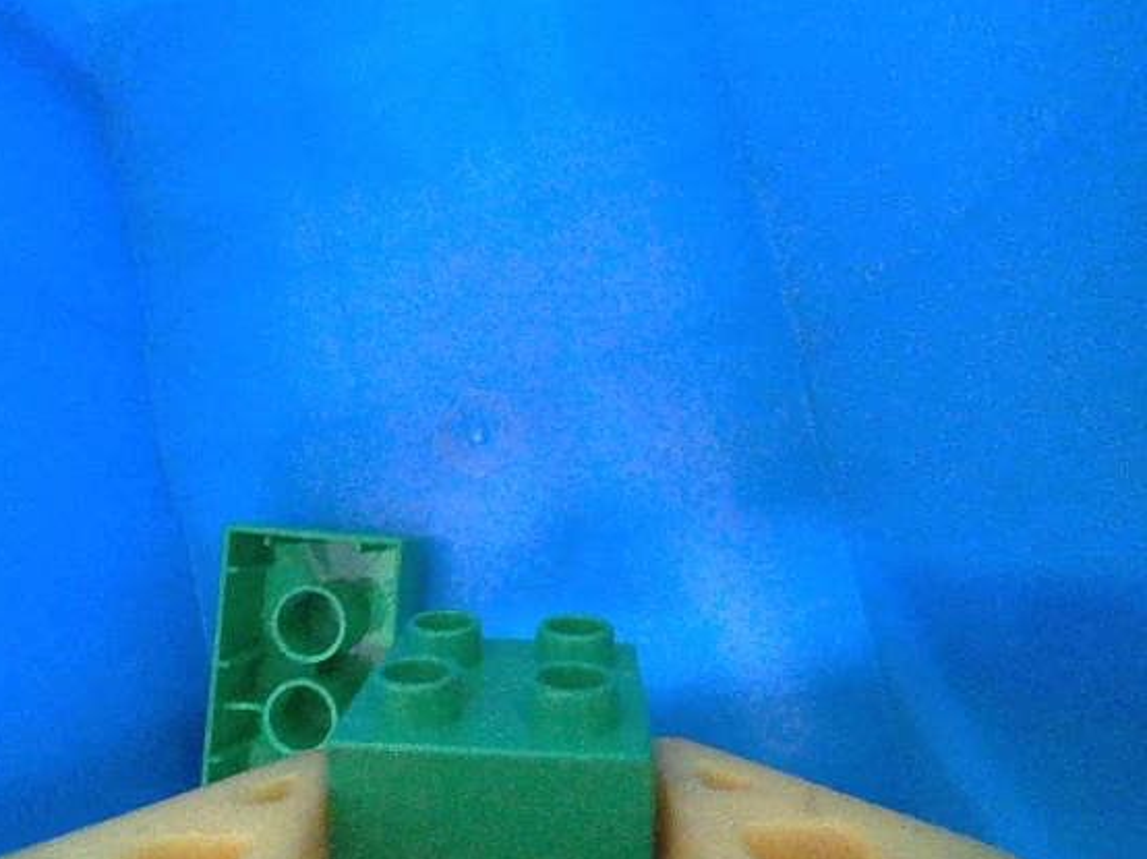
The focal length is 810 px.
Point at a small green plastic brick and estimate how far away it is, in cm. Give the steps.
Location: (491, 762)
Endpoints: (330, 793), (653, 793)
Span in pixels = 653 - 330 = 323 px
Real span ≈ 3.0 cm
Depth = focal length × real span / span in pixels = 810 × 3.0 / 323 = 7.5 cm
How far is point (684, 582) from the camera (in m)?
0.151
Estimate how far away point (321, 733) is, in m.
0.143
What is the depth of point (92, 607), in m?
0.130
